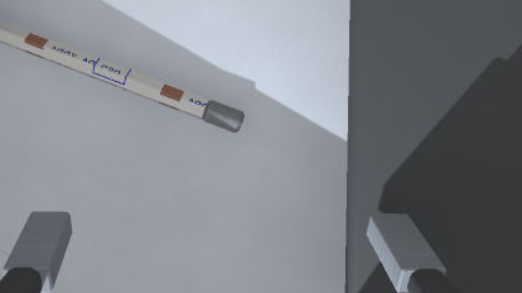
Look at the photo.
[request] Please state the horizontal and vertical adjustment that aligns the gripper's axis with the block. Report lengths in inches. Number only. Count right and down as positive.
[reply] [2.1, -1.1]
[request] The pencil, relative to the gripper: left side or right side?
[reply] left
[request] How far ahead of your fingertips is the pencil, counting only the way the gripper faces in inches? Number only.
[reply] 2.4
[request] Given the wrist camera frame, should the end effector be moved up or down to point directly at the pencil?
[reply] up
